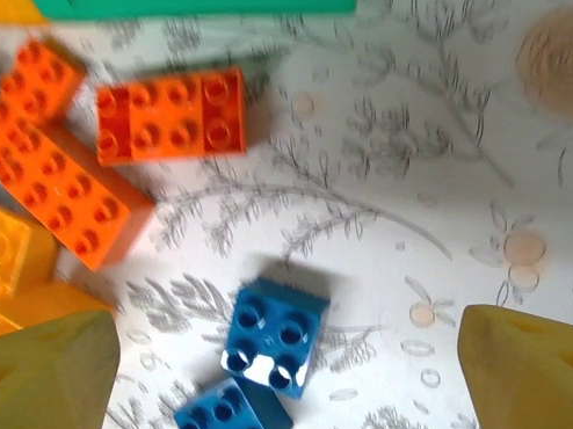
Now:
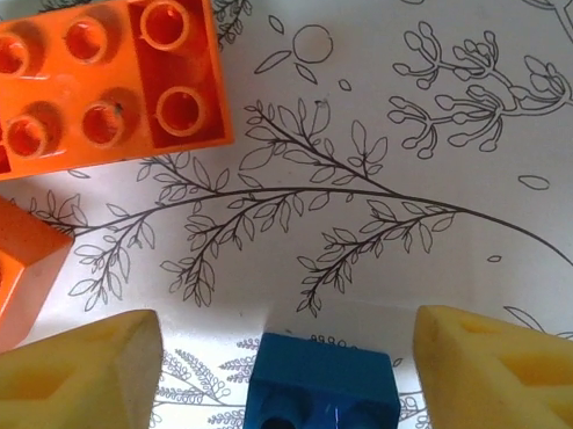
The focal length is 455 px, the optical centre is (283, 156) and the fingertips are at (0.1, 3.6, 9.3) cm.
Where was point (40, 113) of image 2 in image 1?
[150, 128]
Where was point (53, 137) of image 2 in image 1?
[154, 141]
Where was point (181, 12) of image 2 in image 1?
[225, 84]
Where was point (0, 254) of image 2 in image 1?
[118, 202]
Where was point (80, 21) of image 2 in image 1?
[176, 84]
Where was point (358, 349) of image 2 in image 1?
[312, 296]
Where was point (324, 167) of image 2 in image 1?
[302, 178]
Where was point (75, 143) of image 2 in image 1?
[165, 145]
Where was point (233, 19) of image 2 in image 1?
[260, 88]
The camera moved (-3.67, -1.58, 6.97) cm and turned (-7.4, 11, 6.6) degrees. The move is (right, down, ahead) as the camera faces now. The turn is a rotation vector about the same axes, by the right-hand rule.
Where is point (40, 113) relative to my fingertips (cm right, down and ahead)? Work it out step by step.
In image 1: (150, 128)
Lens distortion: small
Without the rotation = (150, 128) rotated by (7.4, -11, -6.6) degrees = (39, 86)
Shift in y = 86 - 113 = -27 px
Pixels from centre = 86 - 156 = -70 px
Depth = (focal length * move down - pixels from centre * move ahead) / shift = (455 * (-1.58) - (-70) * 6.97) / (-27) = (-718.9 - (-487.9)) / (-27) = -231 / (-27) = 8.6 cm
Right of the camera = (x - centre x) * depth / focal length = (40 - 283) * 8.6 / 455 = -4.6 cm
Down from the camera = (y - centre y) * depth / focal length = (113 - 156) * 8.6 / 455 = -0.8 cm
From the fingertips = (right, down, depth) - fingertips = (-4.6, -0.8, 8.6) - (0.1, 3.6, 9.3) = (-4.7, -4.4, -0.7) cm
Would closing now pinch that exact spot? no
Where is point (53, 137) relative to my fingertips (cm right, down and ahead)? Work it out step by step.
In image 1: (154, 141)
Lens distortion: small
Without the rotation = (154, 141) rotated by (7.4, -11, -6.6) degrees = (46, 100)
Shift in y = 100 - 137 = -37 px
Pixels from centre = 100 - 156 = -56 px
Depth = (focal length * move down - pixels from centre * move ahead) / shift = (455 * (-1.58) - (-56) * 6.97) / (-37) = (-718.9 - (-390.32)) / (-37) = -328.58 / (-37) = 8.9 cm
Right of the camera = (x - centre x) * depth / focal length = (53 - 283) * 8.9 / 455 = -4.5 cm
Down from the camera = (y - centre y) * depth / focal length = (137 - 156) * 8.9 / 455 = -0.4 cm
From the fingertips = (right, down, depth) - fingertips = (-4.5, -0.4, 8.9) - (0.1, 3.6, 9.3) = (-4.6, -4.0, -0.4) cm
Would closing now pinch that exact spot? no
